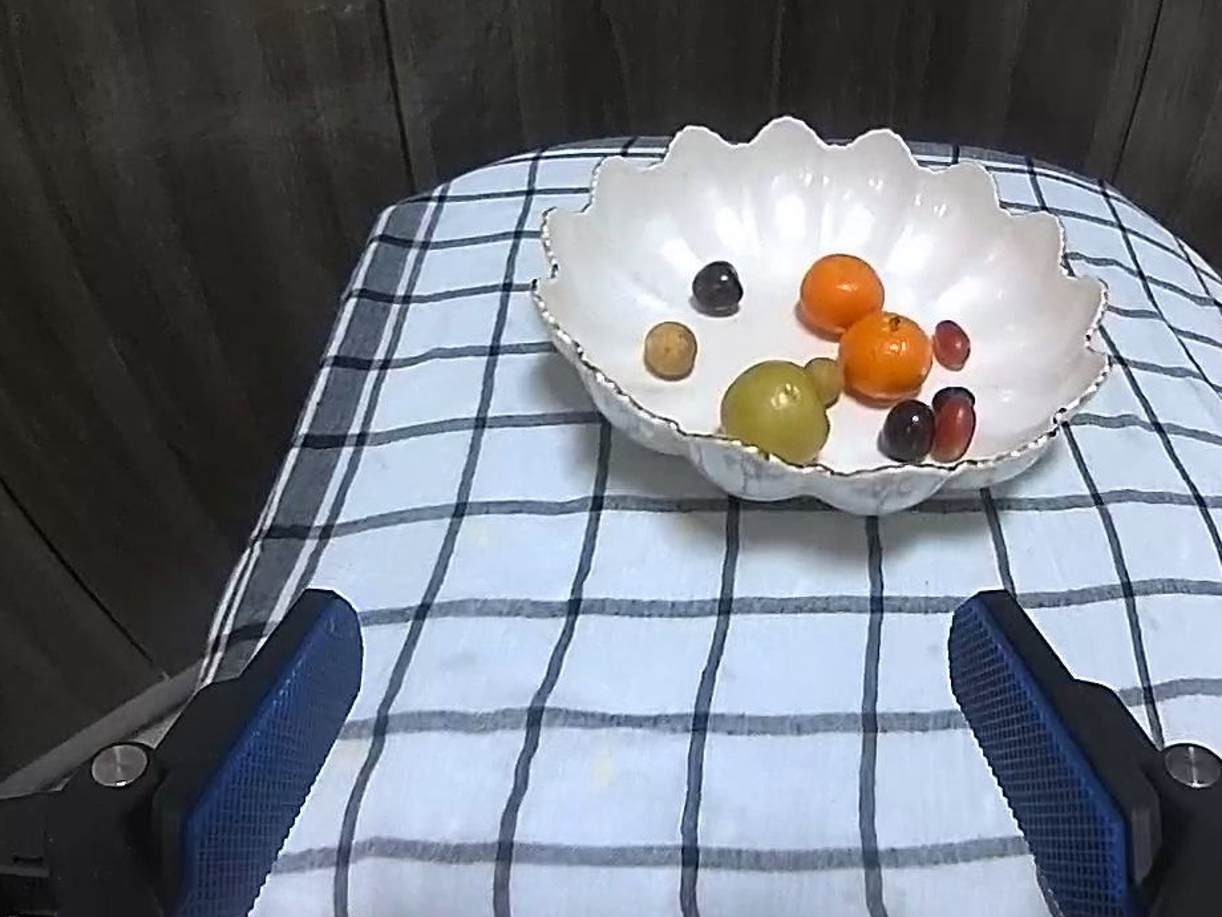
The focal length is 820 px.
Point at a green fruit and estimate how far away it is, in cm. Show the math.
Pixel: (771, 404)
Edges: (730, 387), (828, 429)
Span in the image = sqrt((828 - 730)**2 + (429 - 387)**2) = 107 px
True span ~ 4.5 cm
Distance = focal length * true span / span in the image = 820 * 4.5 / 107 = 34.5 cm
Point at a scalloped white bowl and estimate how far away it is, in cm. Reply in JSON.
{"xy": [779, 201], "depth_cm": 48.4}
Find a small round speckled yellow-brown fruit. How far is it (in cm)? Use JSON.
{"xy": [667, 351], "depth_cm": 39.8}
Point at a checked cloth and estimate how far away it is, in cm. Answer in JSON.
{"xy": [652, 885], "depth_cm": 23.6}
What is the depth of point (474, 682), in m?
0.292
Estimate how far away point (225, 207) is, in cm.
50.5
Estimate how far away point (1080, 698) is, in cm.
8.1
